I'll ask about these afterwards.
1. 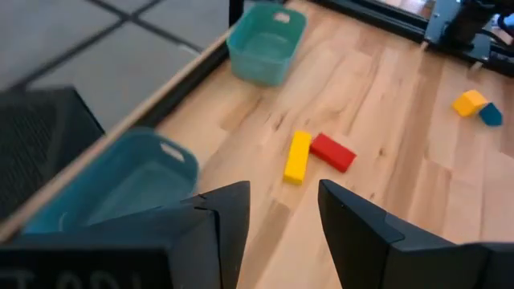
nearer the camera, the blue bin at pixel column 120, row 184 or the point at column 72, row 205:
point at column 72, row 205
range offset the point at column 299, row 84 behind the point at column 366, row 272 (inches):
15
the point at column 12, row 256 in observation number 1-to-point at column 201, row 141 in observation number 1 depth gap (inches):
13
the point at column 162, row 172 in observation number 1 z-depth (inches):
13
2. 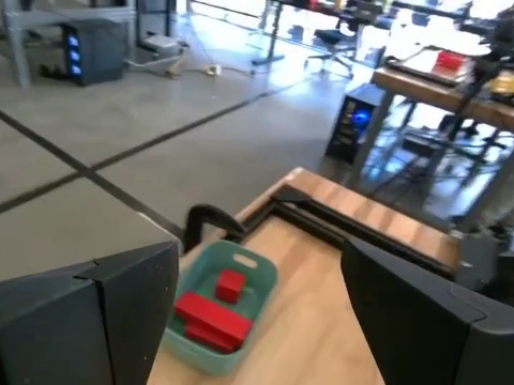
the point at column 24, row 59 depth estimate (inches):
105
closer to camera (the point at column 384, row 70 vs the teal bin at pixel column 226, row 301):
teal bin at pixel column 226, row 301
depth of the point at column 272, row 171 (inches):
94
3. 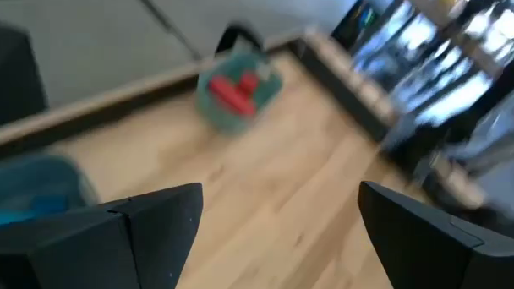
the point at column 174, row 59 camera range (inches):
65
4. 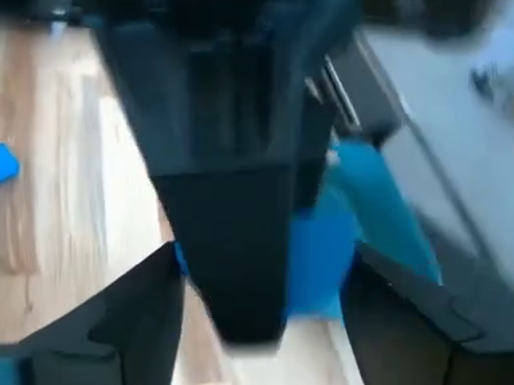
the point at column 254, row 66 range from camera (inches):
3
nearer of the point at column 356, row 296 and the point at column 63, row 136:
point at column 356, row 296
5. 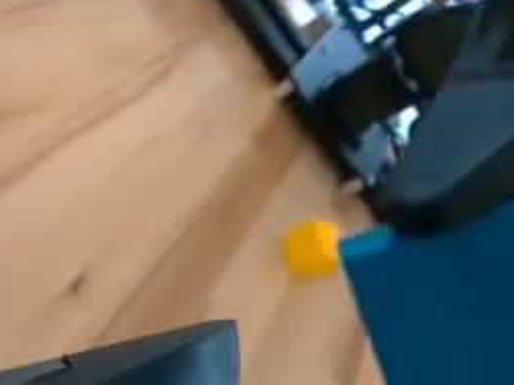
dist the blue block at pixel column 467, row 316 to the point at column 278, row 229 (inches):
15
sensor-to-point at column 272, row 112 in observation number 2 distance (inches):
127
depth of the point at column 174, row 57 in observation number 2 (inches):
150
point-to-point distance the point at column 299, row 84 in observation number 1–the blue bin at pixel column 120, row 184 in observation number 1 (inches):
12
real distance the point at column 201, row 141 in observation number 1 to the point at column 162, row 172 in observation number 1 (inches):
3
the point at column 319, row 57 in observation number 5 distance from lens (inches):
25
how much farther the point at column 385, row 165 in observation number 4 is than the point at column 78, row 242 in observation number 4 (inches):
4
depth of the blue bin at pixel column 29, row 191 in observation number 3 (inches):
11
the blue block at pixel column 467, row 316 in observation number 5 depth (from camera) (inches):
4
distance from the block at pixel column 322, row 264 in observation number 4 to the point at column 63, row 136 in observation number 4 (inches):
13
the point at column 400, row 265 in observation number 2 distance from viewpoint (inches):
3
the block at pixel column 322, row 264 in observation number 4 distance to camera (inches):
4
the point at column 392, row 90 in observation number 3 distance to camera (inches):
98
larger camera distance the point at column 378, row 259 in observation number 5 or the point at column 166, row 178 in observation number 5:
point at column 166, row 178 in observation number 5
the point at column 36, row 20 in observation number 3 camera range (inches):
55
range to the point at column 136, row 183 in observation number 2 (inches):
79
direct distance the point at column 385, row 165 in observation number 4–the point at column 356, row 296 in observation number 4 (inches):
14
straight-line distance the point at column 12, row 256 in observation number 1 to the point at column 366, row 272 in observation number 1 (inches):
3
